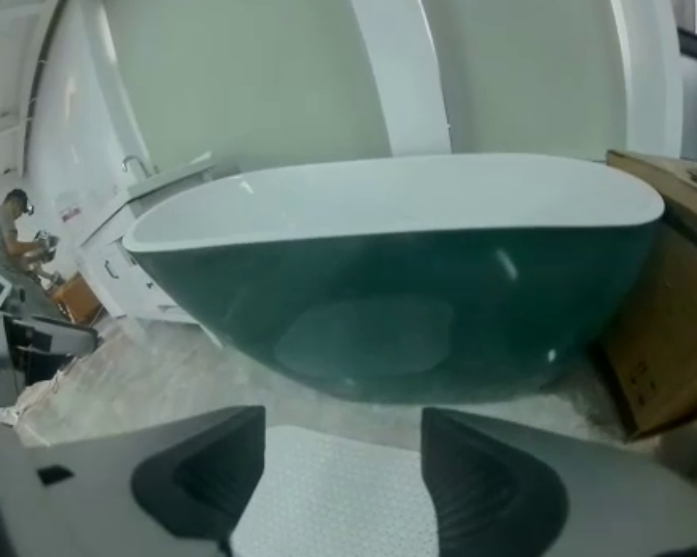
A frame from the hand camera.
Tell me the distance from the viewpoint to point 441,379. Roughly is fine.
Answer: Point 441,379 sits about 465 mm away.
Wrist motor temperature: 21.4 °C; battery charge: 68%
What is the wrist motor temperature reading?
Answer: 21.4 °C
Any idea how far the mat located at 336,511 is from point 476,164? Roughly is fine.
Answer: Best guess: 1012 mm.
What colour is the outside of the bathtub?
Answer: Dark green
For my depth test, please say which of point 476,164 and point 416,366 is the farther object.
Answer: Point 476,164 is more distant.
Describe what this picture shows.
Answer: A gripper with two dark-tipped fingers faces a freestanding two-tone bathtub, with a cardboard box on the right and a white cabinet with a tap and a person in the background on the left.
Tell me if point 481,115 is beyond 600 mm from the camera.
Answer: Yes
